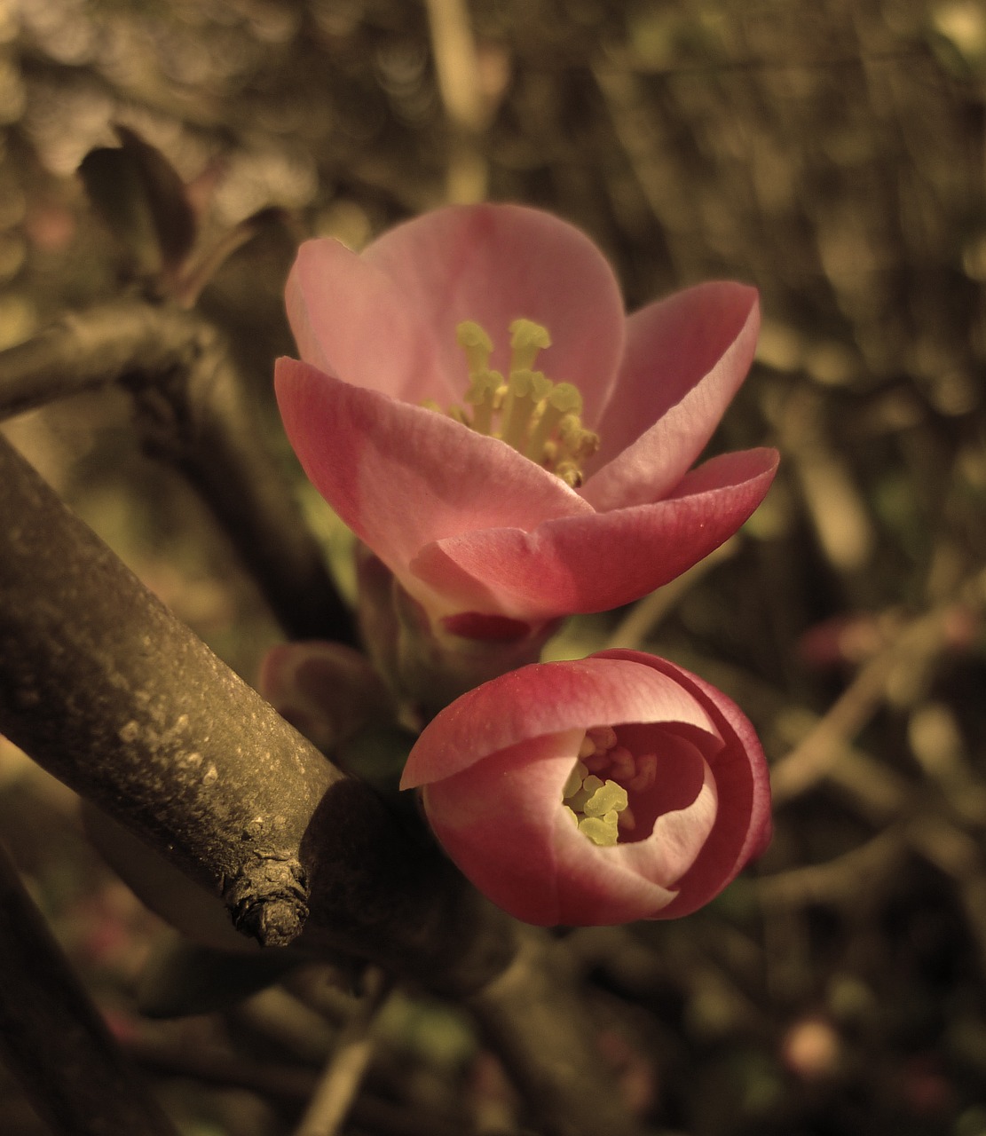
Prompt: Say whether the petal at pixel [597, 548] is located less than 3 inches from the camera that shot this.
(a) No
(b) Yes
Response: a

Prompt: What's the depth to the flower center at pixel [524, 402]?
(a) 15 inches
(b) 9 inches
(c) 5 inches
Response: c

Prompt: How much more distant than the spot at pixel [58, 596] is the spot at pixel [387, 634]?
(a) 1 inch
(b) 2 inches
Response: b

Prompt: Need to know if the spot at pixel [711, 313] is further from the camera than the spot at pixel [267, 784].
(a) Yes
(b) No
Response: a

